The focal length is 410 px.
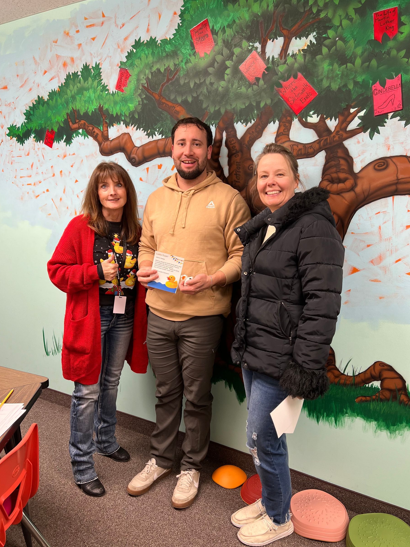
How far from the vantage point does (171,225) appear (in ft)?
7.06

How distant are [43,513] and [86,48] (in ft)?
9.41

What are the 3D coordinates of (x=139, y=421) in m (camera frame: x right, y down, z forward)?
(-0.46, 1.04, 2.84)

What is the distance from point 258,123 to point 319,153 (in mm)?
388

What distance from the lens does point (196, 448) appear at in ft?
7.41

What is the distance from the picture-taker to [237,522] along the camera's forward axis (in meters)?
1.98

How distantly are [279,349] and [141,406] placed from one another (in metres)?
1.51

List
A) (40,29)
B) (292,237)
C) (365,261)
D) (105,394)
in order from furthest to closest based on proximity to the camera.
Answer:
1. (40,29)
2. (105,394)
3. (365,261)
4. (292,237)

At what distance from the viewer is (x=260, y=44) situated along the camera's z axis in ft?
7.03

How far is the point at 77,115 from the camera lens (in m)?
2.94

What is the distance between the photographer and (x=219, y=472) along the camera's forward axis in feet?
7.69

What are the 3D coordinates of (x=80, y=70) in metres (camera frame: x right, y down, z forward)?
(-0.87, -1.42, 2.88)

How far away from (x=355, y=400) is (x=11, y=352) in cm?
293

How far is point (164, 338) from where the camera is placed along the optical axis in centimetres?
219

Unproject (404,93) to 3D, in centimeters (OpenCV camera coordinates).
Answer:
(88, -79, 181)

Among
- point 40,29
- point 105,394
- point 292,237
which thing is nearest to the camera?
point 292,237

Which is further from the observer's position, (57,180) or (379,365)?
(57,180)

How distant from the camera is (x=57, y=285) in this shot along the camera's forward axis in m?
2.21

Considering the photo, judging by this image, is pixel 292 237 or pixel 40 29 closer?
pixel 292 237

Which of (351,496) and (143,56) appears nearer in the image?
(351,496)

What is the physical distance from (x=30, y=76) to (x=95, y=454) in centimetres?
281

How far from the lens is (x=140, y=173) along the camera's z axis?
106 inches

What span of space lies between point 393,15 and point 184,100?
45.2 inches
